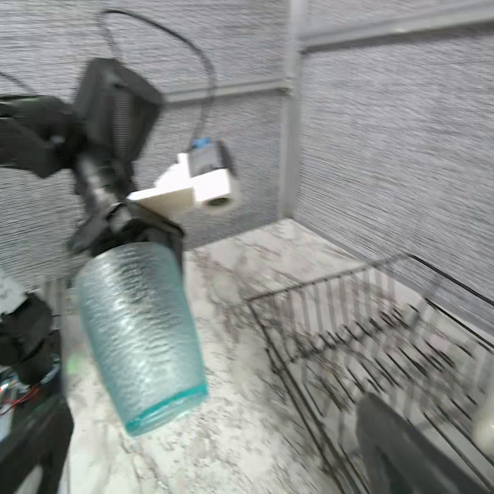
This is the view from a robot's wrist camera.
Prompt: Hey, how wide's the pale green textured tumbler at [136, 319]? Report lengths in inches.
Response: 2.6in

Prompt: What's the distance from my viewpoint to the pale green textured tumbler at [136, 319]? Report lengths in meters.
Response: 0.174m

